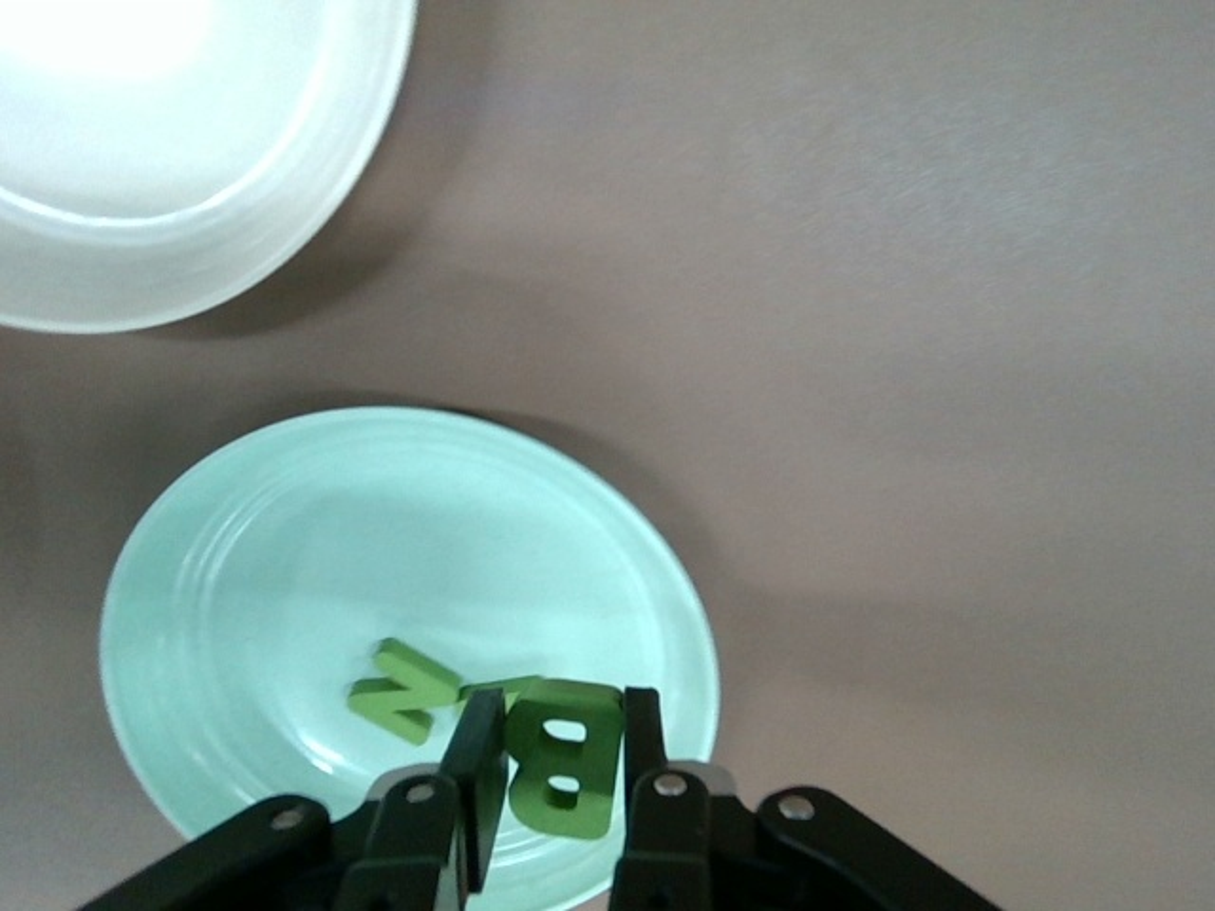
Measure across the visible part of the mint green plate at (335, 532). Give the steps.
True size ≈ 18.5 cm
Opposite edges: (101, 651), (675, 559)
Size in the image = √((675 − 101)² + (651 − 559)²) = 581 px
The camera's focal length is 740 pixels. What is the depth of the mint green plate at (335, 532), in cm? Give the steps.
Depth = focal length × true size / size in the image = 740 × 18.5 / 581 = 23.6 cm
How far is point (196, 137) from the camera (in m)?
0.207
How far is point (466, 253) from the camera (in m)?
0.222
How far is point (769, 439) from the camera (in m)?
0.238
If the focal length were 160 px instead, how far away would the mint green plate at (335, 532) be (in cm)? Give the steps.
Depth = focal length × true size / size in the image = 160 × 18.5 / 581 = 5.1 cm
